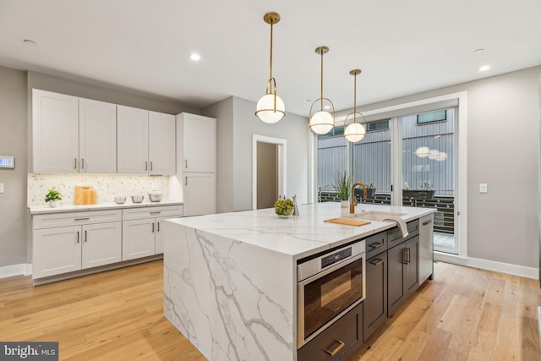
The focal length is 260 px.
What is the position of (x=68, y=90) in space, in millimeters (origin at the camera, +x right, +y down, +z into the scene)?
(-2882, -1276, 3703)

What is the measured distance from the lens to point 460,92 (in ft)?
12.7

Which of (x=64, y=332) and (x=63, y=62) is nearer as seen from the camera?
(x=64, y=332)

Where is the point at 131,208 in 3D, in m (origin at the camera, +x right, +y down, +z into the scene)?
(-2.04, 0.41, 3.82)

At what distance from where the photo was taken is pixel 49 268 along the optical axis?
3166 millimetres

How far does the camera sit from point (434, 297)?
9.13 ft

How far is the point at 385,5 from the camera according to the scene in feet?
7.14

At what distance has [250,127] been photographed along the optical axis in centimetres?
469

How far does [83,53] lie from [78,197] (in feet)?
6.52

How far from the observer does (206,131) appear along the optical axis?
466cm

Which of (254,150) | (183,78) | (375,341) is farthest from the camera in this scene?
(254,150)

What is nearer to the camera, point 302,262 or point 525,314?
point 302,262

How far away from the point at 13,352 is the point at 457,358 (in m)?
3.18

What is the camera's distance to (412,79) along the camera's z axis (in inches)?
149

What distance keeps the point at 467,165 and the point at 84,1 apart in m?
4.85

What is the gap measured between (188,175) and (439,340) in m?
3.85

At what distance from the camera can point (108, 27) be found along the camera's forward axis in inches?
96.7

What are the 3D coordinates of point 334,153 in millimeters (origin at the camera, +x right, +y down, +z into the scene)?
(1390, -589, 5664)

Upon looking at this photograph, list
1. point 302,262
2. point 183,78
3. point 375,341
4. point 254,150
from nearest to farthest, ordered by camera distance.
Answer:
point 302,262 < point 375,341 < point 183,78 < point 254,150

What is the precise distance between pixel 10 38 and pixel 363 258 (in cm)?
394

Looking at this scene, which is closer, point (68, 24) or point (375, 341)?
point (375, 341)

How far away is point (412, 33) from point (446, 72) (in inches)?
52.2

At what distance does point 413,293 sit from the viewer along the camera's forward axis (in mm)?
2857
